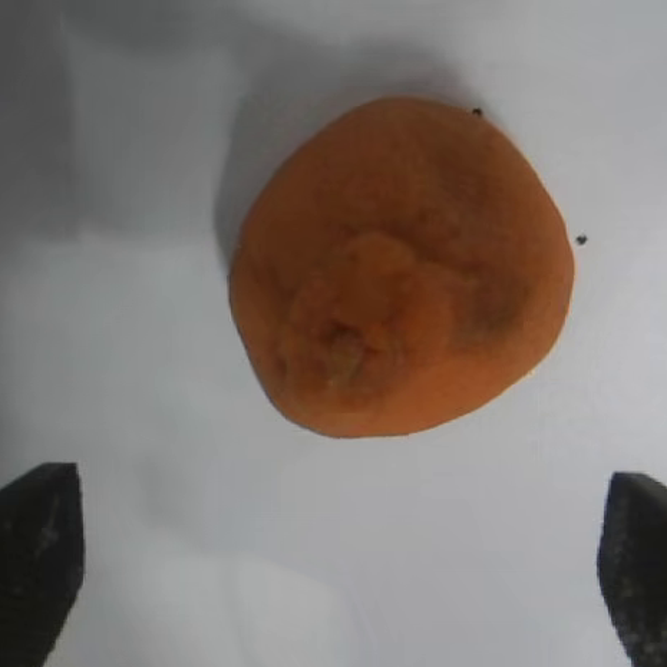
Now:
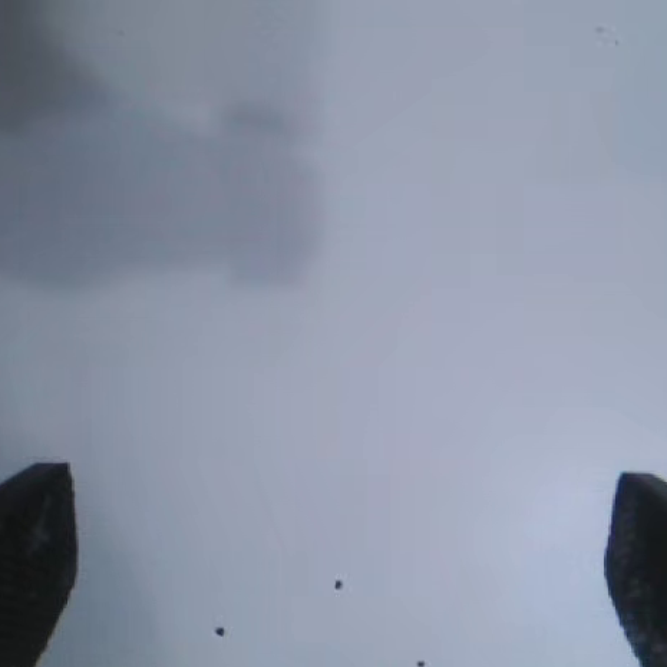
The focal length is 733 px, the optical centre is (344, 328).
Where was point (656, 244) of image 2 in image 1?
out of view
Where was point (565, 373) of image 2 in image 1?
out of view
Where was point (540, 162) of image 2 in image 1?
out of view
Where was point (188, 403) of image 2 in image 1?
out of view
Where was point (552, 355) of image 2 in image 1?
out of view
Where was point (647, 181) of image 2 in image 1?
out of view
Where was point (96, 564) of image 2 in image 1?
[116, 51]
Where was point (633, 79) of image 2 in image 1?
out of view
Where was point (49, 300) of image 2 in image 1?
out of view
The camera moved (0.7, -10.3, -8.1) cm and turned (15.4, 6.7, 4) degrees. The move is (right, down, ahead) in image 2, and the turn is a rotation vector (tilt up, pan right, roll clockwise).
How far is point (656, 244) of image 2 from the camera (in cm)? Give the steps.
Match in image 1: out of view, so can't triangulate
Depth ~ 27.6 cm
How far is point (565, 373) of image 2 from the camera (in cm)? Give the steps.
Match in image 1: out of view, so can't triangulate
Depth ~ 27.7 cm
